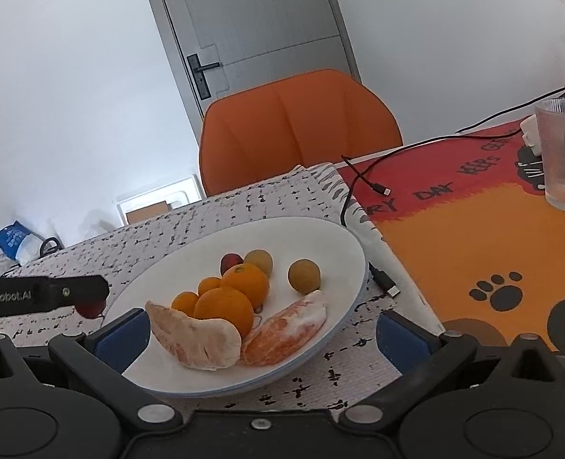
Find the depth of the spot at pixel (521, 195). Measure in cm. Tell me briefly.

Looks like 32 centimeters.

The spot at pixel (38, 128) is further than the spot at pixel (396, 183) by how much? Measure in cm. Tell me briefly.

The spot at pixel (38, 128) is farther by 112 centimeters.

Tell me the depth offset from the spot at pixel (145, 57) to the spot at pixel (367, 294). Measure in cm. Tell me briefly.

-126 centimeters.

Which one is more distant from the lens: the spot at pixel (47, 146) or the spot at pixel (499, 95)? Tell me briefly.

The spot at pixel (47, 146) is more distant.

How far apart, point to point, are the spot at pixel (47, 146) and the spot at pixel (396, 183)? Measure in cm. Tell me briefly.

Somewhere around 189 centimeters.

